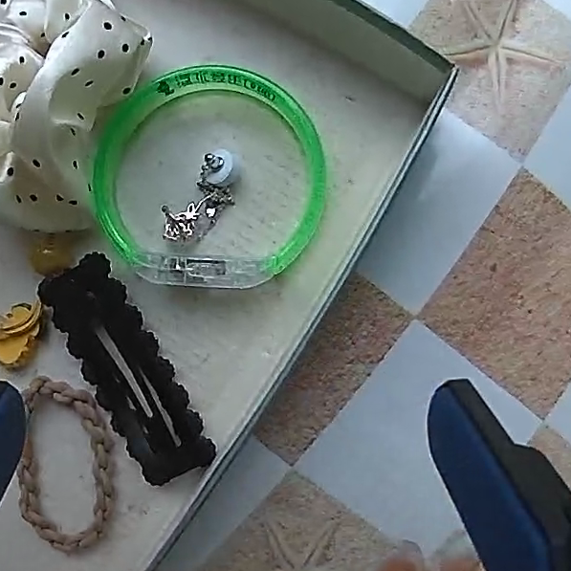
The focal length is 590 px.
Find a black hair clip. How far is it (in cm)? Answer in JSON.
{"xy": [104, 330], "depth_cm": 19.3}
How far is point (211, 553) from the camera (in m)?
0.20
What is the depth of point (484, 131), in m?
0.20
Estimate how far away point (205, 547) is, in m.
0.20
